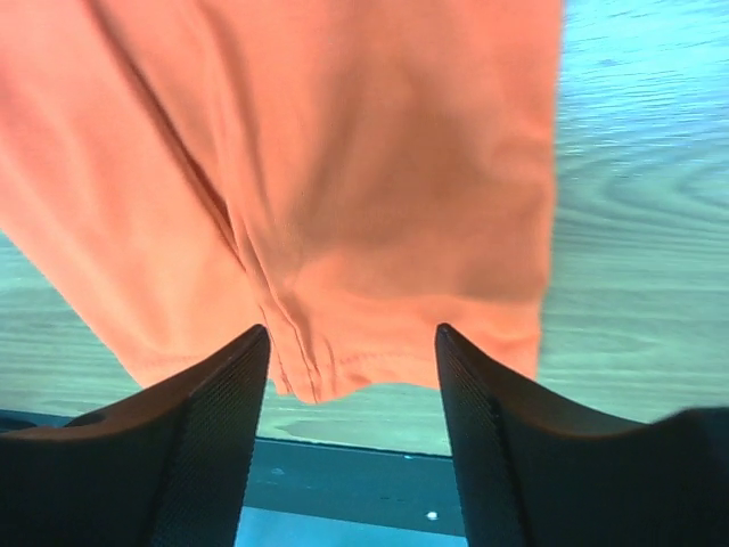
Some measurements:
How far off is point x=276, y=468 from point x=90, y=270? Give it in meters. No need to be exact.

Approx. 0.20 m.

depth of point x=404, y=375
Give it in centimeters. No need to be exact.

Approx. 21 cm.

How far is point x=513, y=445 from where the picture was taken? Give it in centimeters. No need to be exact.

Approx. 7 cm.

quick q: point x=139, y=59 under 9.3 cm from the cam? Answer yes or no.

No.

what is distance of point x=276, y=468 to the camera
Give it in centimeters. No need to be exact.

Approx. 33 cm.

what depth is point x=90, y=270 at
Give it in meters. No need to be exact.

Approx. 0.21 m.

